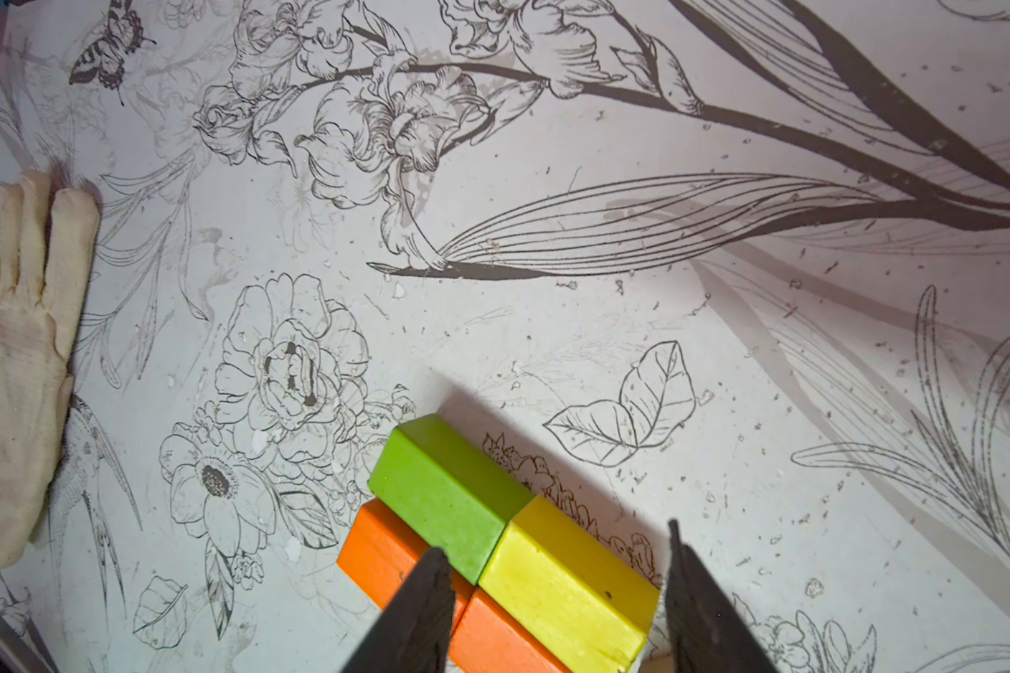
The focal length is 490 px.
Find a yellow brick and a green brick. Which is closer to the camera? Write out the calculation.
Yellow brick: pixel (584, 603), depth ≈ 17.2 cm
Green brick: pixel (435, 478), depth ≈ 19.5 cm
Depths: 17.2 < 19.5
Closer: yellow brick
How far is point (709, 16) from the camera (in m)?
0.19
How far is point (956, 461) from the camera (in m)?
0.16
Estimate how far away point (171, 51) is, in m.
0.30
